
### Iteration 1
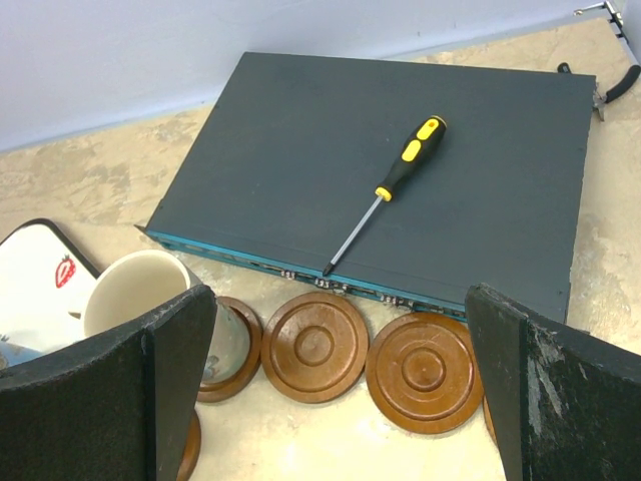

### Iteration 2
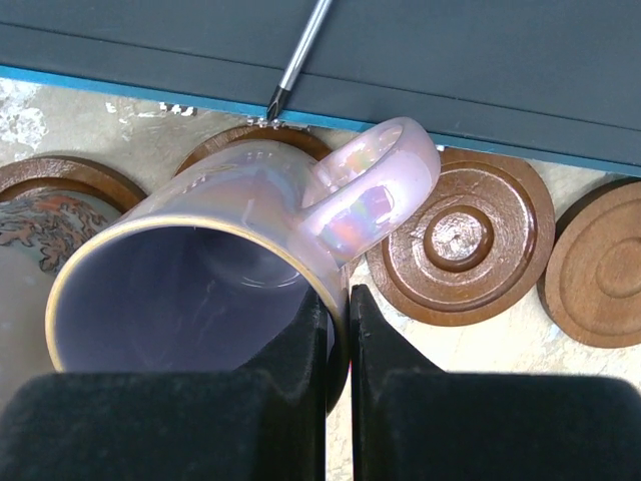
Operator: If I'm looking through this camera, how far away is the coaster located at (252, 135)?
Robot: 22.2 centimetres
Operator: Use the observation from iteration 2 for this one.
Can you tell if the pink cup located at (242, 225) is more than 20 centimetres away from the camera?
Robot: no
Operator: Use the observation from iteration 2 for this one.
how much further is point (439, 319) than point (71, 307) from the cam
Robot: 13.3 centimetres
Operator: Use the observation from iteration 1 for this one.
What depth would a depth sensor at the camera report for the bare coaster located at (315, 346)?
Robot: 43.0 centimetres
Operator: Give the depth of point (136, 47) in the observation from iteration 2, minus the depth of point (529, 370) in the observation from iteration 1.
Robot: 8.1 centimetres
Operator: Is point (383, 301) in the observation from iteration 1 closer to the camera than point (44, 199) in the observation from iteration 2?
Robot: no
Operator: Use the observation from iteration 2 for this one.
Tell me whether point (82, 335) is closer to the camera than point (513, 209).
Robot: yes
